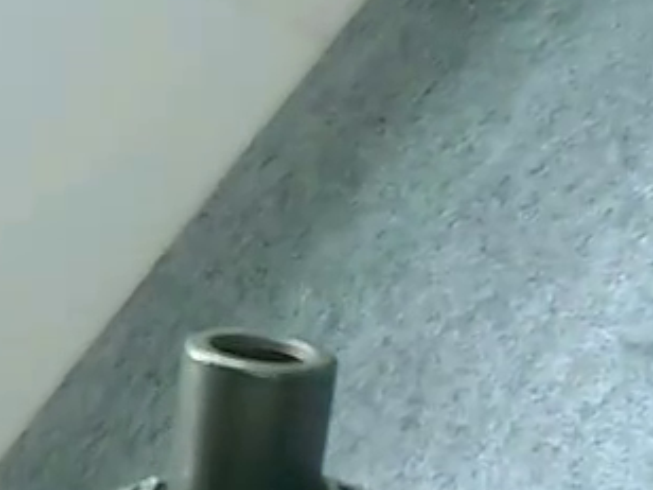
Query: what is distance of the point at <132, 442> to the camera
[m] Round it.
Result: 0.39
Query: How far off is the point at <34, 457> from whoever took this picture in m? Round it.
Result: 0.43
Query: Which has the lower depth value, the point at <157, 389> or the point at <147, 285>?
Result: point at <157, 389>
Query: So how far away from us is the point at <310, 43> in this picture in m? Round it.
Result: 0.47
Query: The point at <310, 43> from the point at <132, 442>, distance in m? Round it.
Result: 0.21
